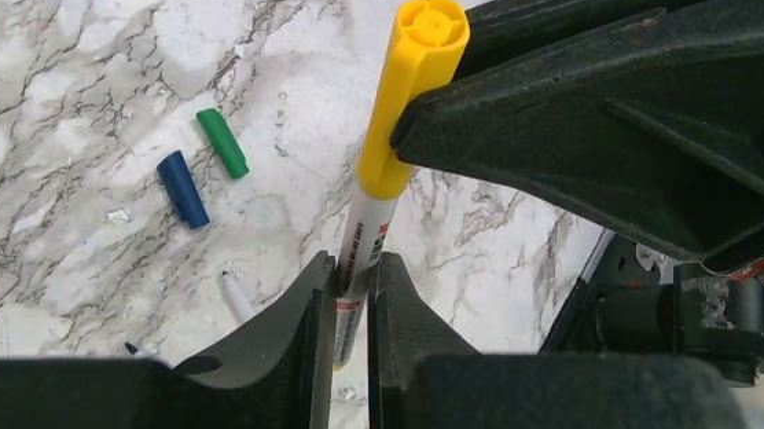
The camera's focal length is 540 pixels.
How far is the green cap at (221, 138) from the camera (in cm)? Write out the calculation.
Physical size ≈ 4.1 cm
Opposite edges: (205, 110), (243, 175)
Size in the image = √((243 − 205)² + (175 − 110)²) = 75 px
Distance from the camera = focal length × physical size ÷ size in the image = 540 × 4.1 ÷ 75 = 29.5 cm
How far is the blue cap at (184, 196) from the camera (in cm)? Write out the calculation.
Physical size ≈ 4.0 cm
Opposite edges: (167, 156), (197, 227)
Size in the image = √((197 − 167)² + (227 − 156)²) = 77 px
Distance from the camera = focal length × physical size ÷ size in the image = 540 × 4.0 ÷ 77 = 28.1 cm
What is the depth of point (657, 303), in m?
0.42
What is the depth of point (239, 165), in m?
0.30
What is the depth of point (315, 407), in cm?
9.3
